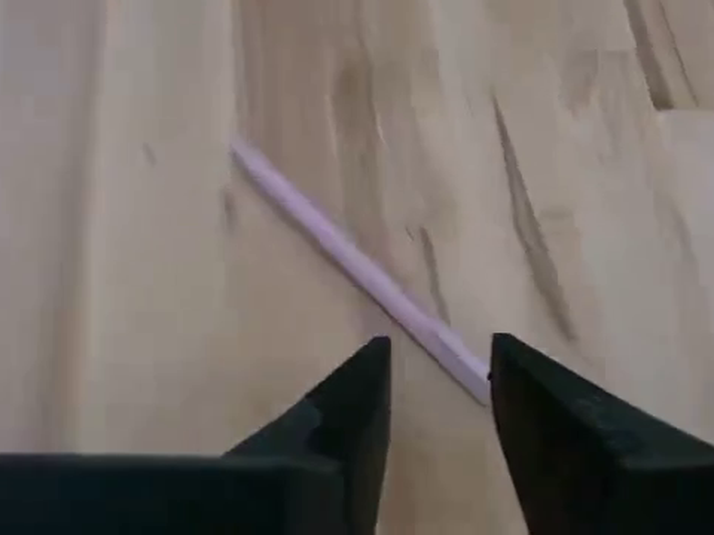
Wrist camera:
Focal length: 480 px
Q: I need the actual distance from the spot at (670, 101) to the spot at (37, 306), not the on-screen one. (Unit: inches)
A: Best guess: 10.0in.
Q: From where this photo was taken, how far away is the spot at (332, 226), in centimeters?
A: Depth: 17.3cm.
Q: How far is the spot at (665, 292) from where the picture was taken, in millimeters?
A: Around 173mm.
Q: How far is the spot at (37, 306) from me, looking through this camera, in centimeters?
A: The depth is 16.1cm.
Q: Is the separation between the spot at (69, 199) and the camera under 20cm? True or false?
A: true
